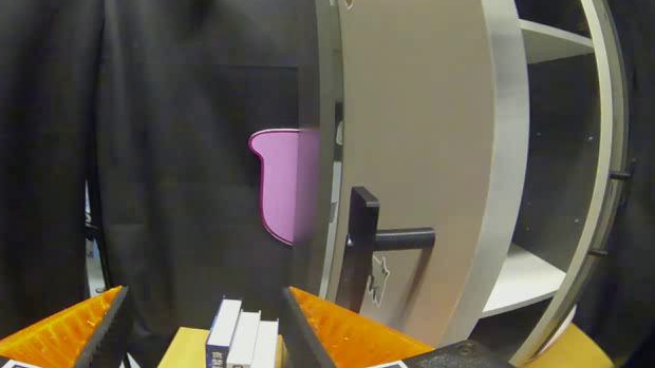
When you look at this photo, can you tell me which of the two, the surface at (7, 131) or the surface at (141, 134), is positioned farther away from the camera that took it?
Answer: The surface at (141, 134).
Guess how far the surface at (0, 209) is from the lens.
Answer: Approximately 11.7 inches.
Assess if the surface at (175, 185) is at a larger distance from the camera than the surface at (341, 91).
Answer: Yes.
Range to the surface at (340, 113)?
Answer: I'd estimate 13.2 inches.
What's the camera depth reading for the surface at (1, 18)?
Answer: 9.3 inches or so.
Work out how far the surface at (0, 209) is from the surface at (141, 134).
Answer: I get 14.1 inches.
